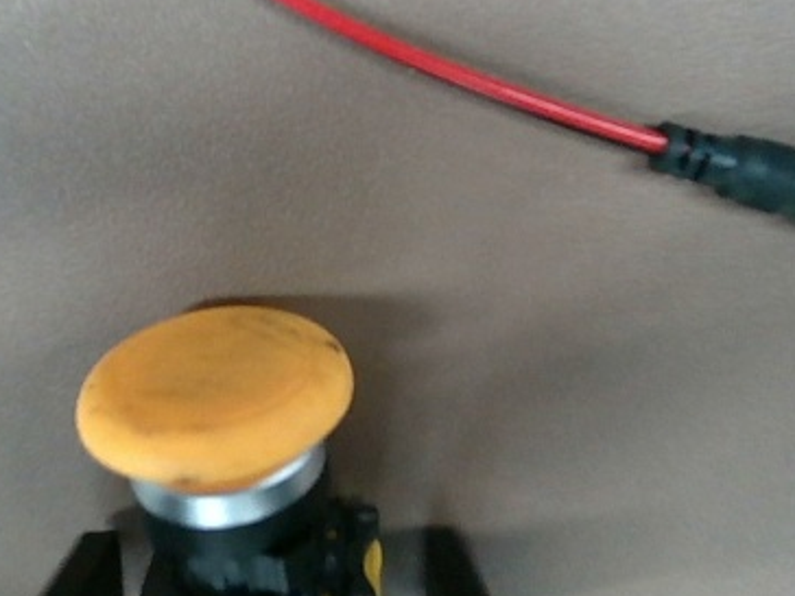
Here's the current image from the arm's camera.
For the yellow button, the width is 1.4 in.
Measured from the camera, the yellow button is 4.4 in away.
